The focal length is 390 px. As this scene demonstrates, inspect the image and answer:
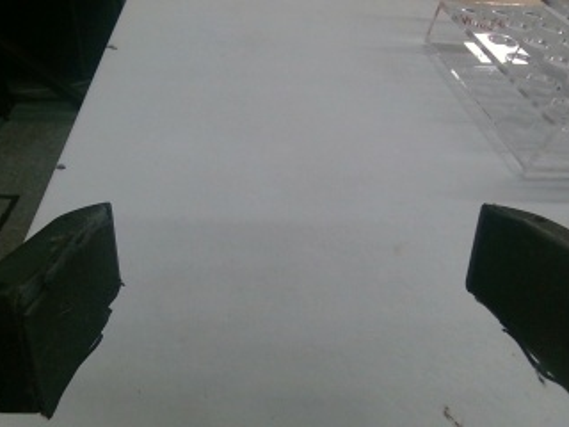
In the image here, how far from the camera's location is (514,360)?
14.4cm

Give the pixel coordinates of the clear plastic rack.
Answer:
(552, 80)

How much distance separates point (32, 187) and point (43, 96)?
396 mm

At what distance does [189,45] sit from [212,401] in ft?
0.795

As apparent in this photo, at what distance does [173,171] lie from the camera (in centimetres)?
18.4

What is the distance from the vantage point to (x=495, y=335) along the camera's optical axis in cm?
14.9

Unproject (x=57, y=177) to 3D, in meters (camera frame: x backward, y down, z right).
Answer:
(-0.173, -0.017, -0.107)

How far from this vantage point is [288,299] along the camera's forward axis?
14.7 centimetres

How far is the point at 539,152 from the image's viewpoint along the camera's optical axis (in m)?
0.203

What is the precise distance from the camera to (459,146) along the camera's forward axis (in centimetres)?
22.8

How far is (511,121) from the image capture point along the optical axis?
0.251 meters

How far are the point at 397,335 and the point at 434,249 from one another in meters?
0.048

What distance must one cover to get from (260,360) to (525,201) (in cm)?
15.7

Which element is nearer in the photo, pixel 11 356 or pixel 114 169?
pixel 11 356

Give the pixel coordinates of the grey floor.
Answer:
[16, 168]

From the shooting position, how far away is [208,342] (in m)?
0.131

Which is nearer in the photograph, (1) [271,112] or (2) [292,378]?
(2) [292,378]

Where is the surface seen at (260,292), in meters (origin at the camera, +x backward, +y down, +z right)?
(-0.147, 0.030, -0.009)

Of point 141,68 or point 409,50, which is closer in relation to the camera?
point 141,68
